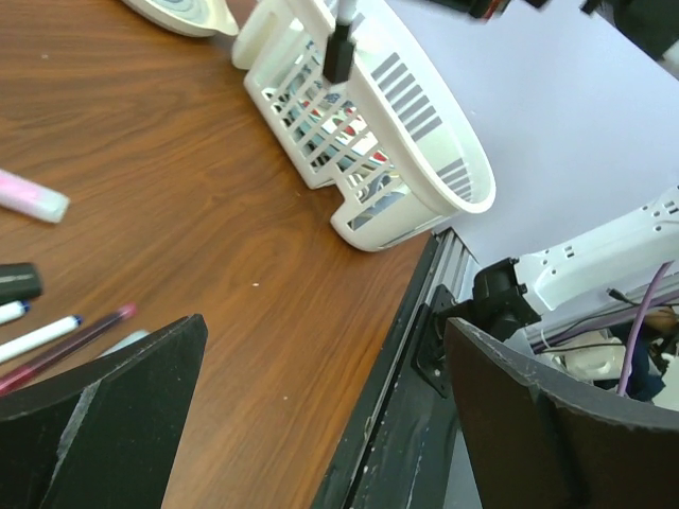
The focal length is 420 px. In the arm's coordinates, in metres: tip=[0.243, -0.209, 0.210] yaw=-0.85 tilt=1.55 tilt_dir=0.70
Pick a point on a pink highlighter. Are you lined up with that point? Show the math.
Pink highlighter: at (24, 196)
Where the gripper would land, going straight down: (122, 446)
Error right in the image ≈ -0.118 m
Error up in the image ≈ 0.134 m
Image right, in the arm's axes = (cos(yaw), sin(yaw)) = (cos(-0.85), sin(-0.85)) = (0.660, -0.751)
Image up, in the arm's axes = (-sin(yaw), cos(yaw)) = (0.751, 0.660)
Move = error right × image right + error up × image up = -0.118 × (0.660, -0.751) + 0.134 × (0.751, 0.660) = (0.023, 0.177) m
New position = tip + move = (0.243, -0.209) + (0.023, 0.177) = (0.266, -0.032) m
Distance to move = √(0.023² + 0.177²) = 0.178 m
Lined up (within 0.02 m)? 0.178 ≥ 0.02, so no
